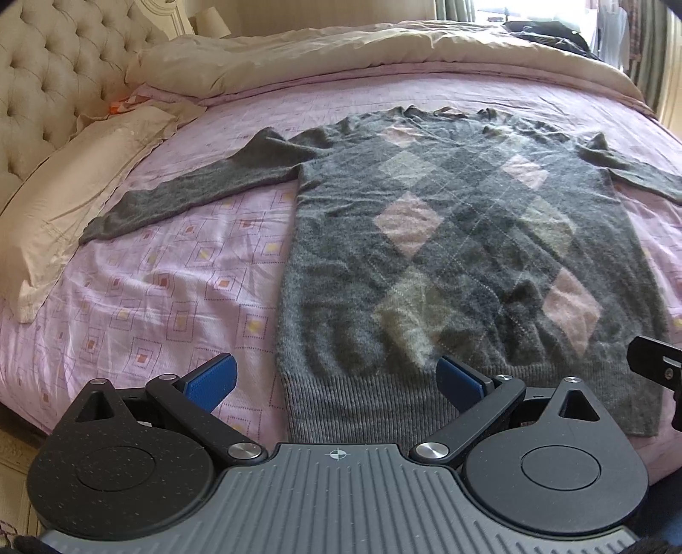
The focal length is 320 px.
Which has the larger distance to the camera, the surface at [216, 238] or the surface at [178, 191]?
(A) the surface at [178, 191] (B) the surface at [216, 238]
A
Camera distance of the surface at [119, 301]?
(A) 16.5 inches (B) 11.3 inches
B
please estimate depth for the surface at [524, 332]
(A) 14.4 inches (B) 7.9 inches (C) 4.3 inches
B
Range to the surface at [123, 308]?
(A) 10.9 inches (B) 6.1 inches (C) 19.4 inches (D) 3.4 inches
A
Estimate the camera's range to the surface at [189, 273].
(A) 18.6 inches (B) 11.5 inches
B
